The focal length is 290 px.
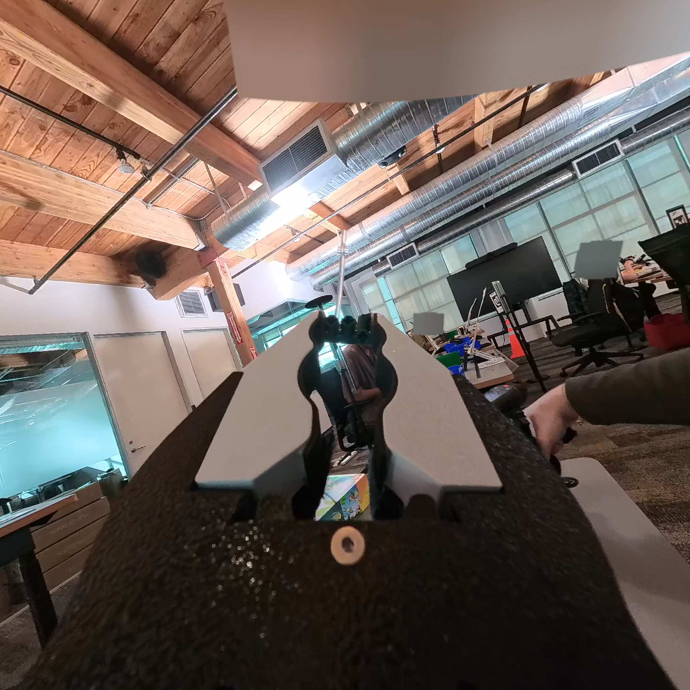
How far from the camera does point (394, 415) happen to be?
7.9 centimetres

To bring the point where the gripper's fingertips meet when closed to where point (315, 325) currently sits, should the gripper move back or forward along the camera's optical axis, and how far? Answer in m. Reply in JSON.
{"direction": "back", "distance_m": 0.032}

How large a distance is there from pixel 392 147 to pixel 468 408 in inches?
117.95

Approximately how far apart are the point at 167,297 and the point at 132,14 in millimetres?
3277

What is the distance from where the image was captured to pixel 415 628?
0.135 ft

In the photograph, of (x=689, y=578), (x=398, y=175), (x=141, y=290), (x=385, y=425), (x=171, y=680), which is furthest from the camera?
(x=141, y=290)

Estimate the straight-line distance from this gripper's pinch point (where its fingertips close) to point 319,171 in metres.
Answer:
2.69

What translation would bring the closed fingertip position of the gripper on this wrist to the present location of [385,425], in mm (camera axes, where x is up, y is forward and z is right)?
(-37, -75, 10)

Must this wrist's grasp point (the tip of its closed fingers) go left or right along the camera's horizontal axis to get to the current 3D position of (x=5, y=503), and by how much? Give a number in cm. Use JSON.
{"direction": "left", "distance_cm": 287.6}

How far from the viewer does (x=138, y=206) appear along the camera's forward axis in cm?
312.6

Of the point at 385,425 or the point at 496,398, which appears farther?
the point at 496,398

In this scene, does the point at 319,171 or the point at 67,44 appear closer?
the point at 67,44

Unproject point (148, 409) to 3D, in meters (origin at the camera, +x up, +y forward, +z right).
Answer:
(-0.852, 3.824, -2.595)

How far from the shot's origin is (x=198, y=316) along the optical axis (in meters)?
4.96

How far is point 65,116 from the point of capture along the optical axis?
215.7cm

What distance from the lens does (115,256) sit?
3935mm

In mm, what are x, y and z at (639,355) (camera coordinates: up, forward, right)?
(-106, 2888, 2934)

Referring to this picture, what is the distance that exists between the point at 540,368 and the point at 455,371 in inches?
117.00

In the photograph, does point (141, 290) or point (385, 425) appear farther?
point (141, 290)

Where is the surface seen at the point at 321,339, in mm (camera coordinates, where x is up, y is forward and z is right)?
(3, 132, -11)

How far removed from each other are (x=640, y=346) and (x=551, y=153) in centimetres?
303.7

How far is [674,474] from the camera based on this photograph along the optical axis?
4.372 feet

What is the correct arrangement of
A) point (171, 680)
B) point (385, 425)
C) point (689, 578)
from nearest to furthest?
point (171, 680), point (385, 425), point (689, 578)

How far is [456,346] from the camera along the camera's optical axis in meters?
2.96

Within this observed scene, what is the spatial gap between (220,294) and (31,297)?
189.5 cm

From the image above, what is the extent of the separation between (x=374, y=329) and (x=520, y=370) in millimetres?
4821

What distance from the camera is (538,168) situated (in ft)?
14.65
